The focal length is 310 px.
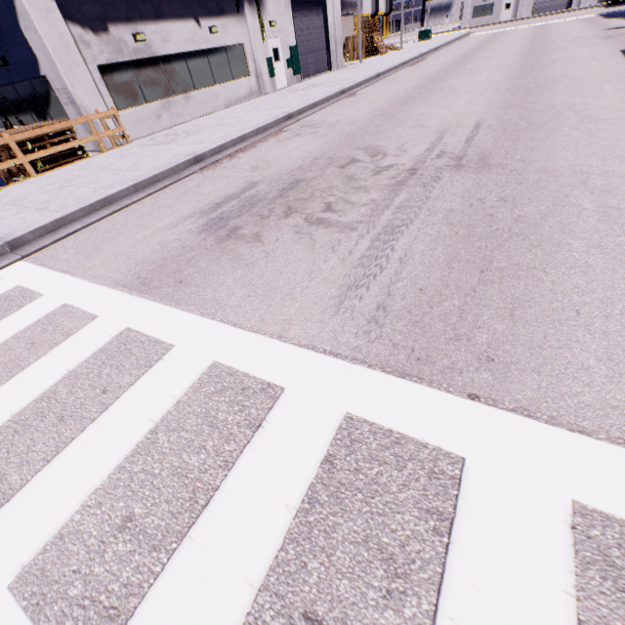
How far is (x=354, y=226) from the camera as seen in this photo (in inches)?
187

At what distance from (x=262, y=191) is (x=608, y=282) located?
568 cm

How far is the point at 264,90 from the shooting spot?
18969 mm

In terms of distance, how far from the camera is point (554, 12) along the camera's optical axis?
45625mm

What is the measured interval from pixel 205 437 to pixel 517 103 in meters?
11.8

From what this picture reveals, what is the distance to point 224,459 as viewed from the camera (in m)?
2.28

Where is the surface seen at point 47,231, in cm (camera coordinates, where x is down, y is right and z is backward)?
(-160, -525, -619)

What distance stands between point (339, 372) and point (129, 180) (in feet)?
26.0

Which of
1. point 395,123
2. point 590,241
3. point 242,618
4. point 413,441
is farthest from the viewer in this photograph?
point 395,123

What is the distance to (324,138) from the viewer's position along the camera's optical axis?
9.23 meters

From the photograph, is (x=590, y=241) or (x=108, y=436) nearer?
(x=108, y=436)

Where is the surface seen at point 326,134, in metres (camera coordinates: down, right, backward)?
(-5.45, 0.43, -9.56)

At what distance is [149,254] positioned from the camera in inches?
198

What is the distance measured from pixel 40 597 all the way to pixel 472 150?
27.7 feet

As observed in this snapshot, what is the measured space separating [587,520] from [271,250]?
13.4ft

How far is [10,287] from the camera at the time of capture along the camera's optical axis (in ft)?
16.0

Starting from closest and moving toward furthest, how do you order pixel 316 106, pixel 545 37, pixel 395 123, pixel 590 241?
pixel 590 241
pixel 395 123
pixel 316 106
pixel 545 37

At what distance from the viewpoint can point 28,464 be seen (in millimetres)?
2484

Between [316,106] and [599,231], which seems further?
[316,106]

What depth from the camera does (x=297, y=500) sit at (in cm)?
200

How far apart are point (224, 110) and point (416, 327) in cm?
1678

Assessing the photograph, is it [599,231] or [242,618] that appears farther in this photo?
[599,231]

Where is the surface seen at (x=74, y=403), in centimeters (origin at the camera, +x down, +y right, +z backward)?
(84, -220, -289)
